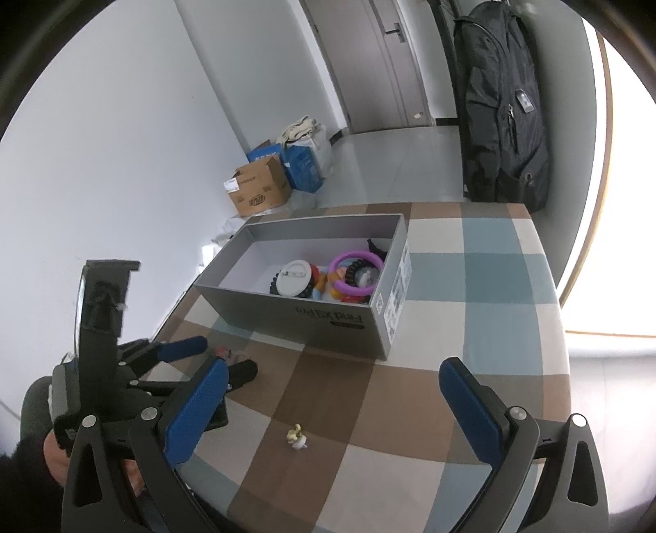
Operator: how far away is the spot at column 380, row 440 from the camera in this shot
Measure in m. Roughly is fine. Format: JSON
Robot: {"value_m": 0.14}
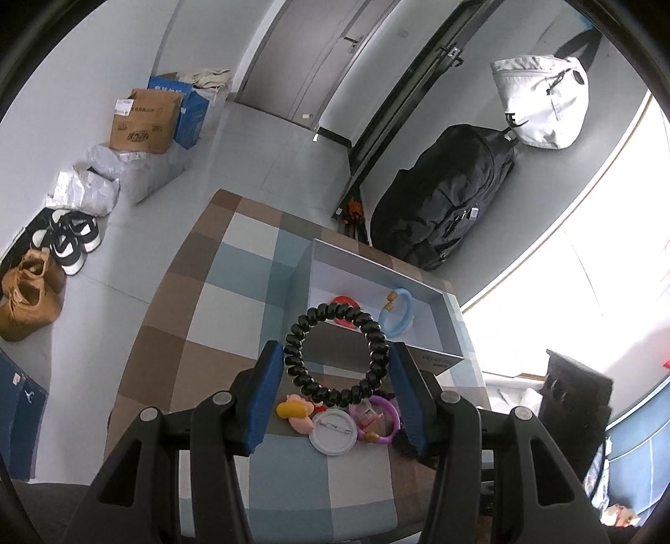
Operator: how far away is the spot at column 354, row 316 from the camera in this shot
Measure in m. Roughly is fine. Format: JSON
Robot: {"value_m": 0.13}
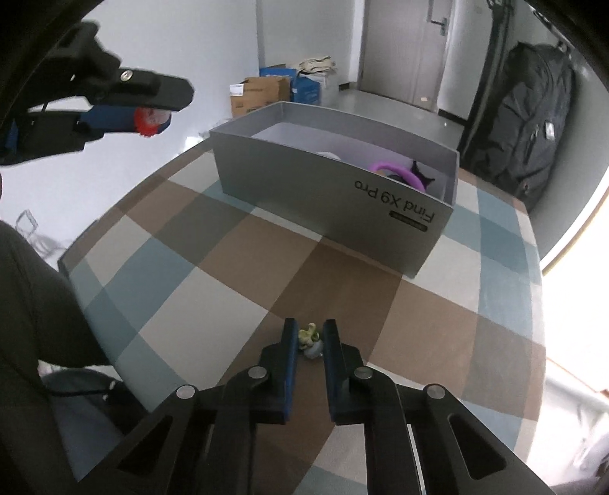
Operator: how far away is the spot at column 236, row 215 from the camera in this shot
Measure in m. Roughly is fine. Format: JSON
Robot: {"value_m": 0.19}
